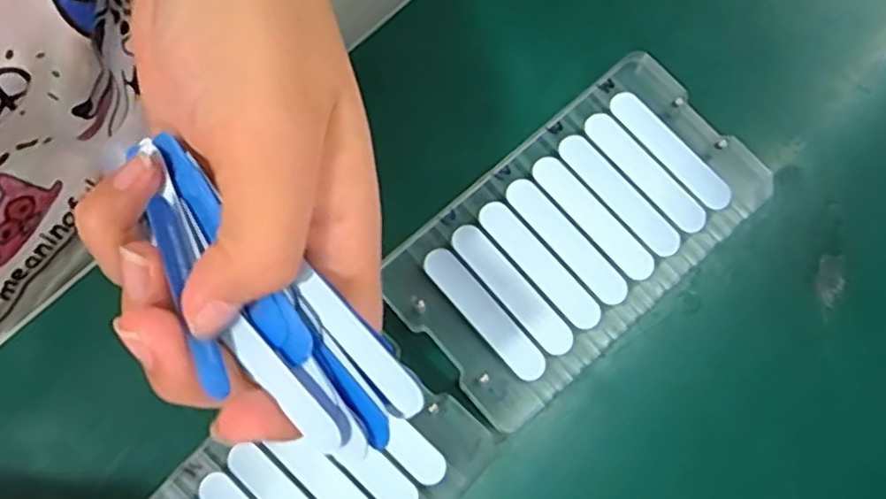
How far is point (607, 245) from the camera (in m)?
0.222
